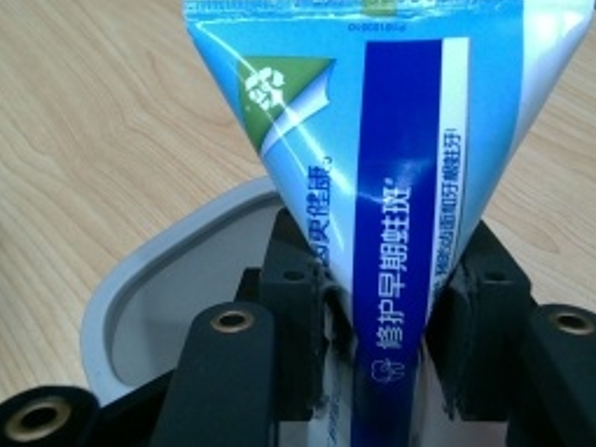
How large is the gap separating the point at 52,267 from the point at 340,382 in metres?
0.23

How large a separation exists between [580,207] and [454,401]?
0.698 feet

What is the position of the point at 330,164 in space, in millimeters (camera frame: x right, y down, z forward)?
(5, -9, 77)

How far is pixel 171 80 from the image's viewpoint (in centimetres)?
33.3

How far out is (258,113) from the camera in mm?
78

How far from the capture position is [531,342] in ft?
0.22

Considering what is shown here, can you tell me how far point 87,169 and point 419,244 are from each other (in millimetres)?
266

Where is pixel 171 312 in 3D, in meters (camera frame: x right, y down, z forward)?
(-0.034, 0.024, 0.140)

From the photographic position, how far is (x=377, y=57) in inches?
2.88

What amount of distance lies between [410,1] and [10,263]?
0.27 meters

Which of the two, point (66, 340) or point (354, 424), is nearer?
point (354, 424)

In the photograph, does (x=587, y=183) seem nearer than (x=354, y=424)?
No

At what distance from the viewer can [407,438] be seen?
0.285 feet

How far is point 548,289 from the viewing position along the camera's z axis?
230 millimetres

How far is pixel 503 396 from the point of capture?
77mm

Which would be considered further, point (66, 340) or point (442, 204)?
point (66, 340)

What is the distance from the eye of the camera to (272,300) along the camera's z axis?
0.08 metres

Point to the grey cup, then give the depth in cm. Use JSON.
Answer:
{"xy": [129, 296], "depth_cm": 13.3}
